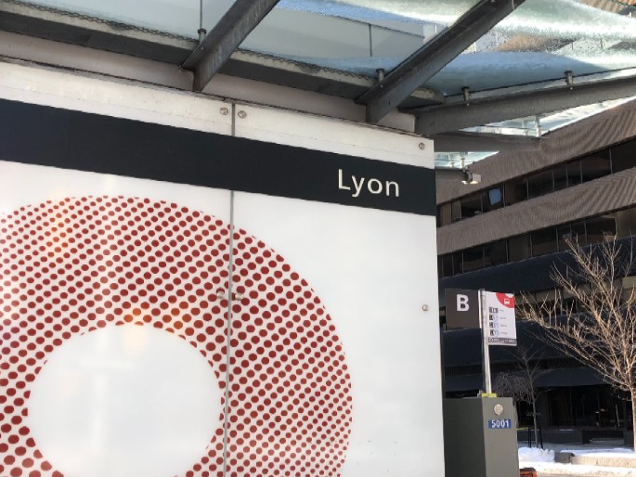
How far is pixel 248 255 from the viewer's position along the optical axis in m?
5.78

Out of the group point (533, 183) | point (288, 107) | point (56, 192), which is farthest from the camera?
point (533, 183)

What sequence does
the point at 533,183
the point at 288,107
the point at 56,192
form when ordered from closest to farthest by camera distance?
1. the point at 56,192
2. the point at 288,107
3. the point at 533,183

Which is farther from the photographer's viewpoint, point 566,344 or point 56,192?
point 566,344

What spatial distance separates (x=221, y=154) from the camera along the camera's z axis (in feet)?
19.2

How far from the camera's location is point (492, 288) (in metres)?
40.7

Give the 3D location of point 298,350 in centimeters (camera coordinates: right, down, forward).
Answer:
(-15, 87, 579)

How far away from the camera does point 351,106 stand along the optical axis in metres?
6.69

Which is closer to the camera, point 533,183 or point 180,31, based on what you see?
point 180,31

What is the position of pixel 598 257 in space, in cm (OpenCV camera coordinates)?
(1275, 86, 3322)

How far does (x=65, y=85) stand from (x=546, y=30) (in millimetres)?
3755

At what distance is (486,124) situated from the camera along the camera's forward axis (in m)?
7.55

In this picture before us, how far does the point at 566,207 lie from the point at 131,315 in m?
34.3

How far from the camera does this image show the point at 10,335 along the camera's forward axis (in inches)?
196

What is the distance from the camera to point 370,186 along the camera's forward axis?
6359mm

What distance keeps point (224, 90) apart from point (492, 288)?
3624 cm

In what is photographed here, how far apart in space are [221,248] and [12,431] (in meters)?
1.89

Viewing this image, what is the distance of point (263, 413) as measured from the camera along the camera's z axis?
18.3 feet

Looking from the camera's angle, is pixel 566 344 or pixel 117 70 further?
pixel 566 344

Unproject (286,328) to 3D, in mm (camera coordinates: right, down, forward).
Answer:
(-241, 703, 5788)

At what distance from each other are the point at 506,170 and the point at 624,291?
10.4 meters

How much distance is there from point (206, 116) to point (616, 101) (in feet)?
13.4

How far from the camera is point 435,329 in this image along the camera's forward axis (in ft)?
21.2
